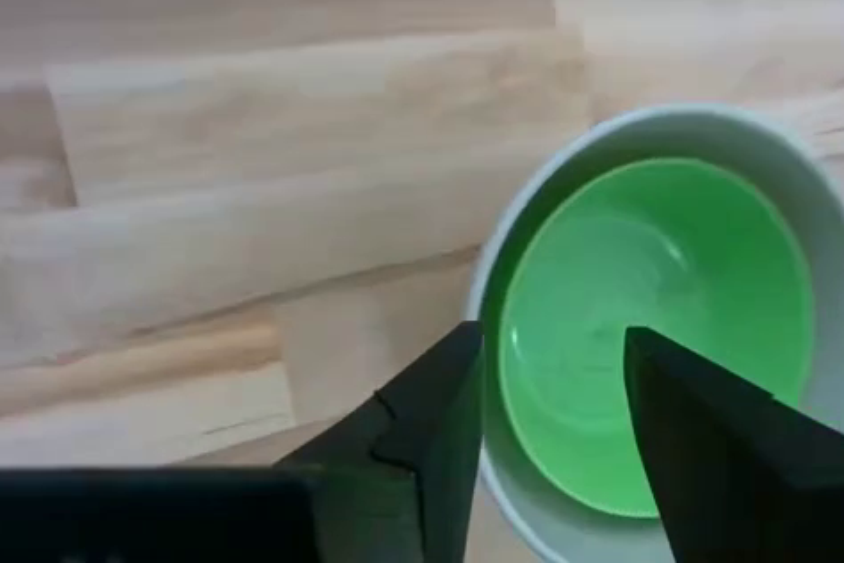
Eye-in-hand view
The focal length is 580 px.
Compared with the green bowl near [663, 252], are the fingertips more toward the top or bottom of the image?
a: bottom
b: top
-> a
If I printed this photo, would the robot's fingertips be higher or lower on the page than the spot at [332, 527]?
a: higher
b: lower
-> a
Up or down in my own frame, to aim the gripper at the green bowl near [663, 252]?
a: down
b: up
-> a
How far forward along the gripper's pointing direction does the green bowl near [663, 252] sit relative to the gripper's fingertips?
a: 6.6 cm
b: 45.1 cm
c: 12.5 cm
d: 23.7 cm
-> c
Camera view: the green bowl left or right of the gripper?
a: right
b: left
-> a
